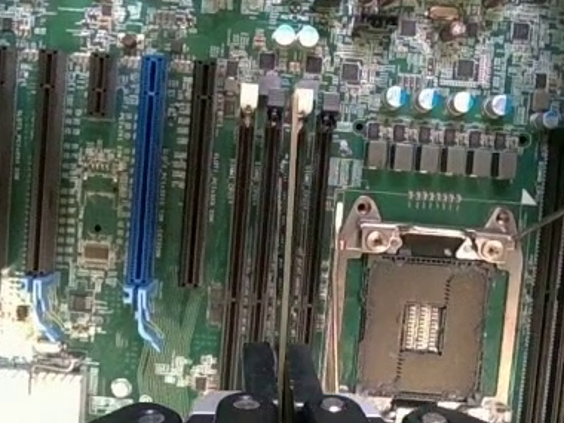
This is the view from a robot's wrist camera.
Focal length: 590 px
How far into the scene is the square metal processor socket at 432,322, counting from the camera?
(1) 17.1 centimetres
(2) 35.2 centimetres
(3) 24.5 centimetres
(3) 24.5 centimetres
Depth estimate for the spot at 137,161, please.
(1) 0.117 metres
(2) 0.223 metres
(2) 0.223 metres
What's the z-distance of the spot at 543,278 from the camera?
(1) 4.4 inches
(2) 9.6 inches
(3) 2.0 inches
(2) 9.6 inches
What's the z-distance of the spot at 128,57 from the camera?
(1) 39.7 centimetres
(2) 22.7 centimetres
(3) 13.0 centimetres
(2) 22.7 centimetres
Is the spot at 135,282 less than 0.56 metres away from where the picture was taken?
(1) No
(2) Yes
(2) Yes
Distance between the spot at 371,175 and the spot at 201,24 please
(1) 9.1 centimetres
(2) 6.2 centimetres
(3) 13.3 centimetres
(1) 9.1 centimetres
